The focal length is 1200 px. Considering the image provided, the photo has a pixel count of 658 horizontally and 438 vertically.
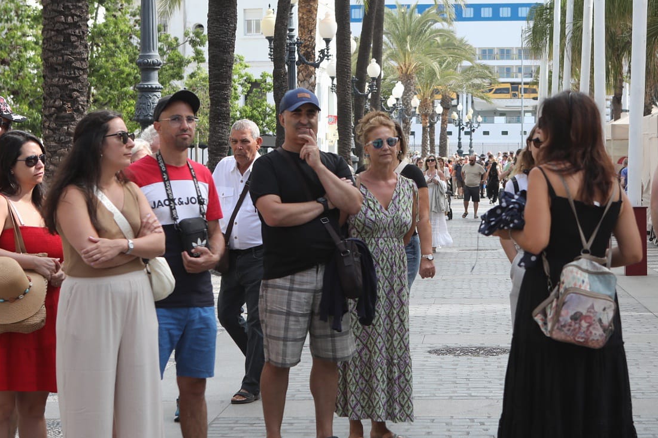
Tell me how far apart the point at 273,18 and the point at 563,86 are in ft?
122

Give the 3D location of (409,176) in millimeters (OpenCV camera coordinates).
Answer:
(648, -346, 9658)

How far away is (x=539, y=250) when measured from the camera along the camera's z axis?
183 inches

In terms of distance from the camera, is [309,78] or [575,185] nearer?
[575,185]

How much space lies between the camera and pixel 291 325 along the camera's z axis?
6.18m

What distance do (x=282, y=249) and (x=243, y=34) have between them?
6103cm

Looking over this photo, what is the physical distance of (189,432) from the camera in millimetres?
5678

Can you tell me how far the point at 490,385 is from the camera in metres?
8.80

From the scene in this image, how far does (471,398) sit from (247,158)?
90.3 inches

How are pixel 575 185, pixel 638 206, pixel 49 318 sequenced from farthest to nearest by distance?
pixel 638 206 > pixel 49 318 > pixel 575 185

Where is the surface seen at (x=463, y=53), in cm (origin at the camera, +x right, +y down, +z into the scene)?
(754, -930, 6722)

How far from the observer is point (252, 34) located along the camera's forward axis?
66108mm

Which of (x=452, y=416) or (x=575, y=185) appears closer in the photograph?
(x=575, y=185)

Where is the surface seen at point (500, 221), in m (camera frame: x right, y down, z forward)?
(0.68, 0.01, 4.70)

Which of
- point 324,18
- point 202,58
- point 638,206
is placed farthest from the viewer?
point 202,58

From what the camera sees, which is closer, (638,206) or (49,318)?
(49,318)

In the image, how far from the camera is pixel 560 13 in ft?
172

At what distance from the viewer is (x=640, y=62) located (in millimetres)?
20819

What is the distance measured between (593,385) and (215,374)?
537cm

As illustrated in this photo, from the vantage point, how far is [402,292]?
684 cm

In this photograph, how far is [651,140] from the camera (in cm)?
2751

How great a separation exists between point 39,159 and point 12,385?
1.06m

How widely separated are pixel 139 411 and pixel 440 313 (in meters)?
8.64
